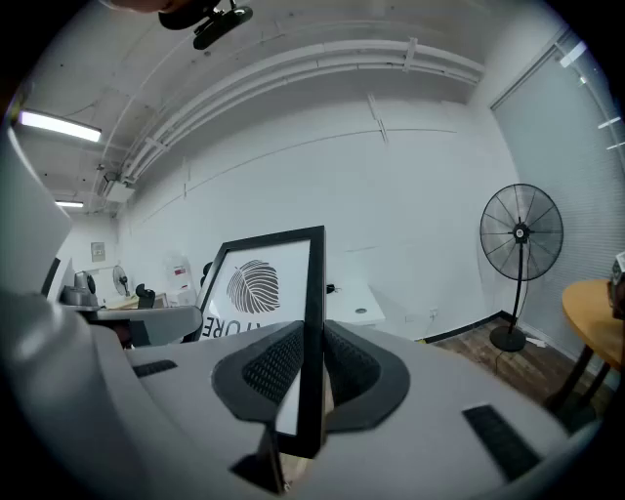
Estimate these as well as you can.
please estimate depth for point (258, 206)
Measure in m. ~1.42 metres.
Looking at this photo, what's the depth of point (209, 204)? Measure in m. ~1.55 metres.
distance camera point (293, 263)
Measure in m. ~0.14 metres.
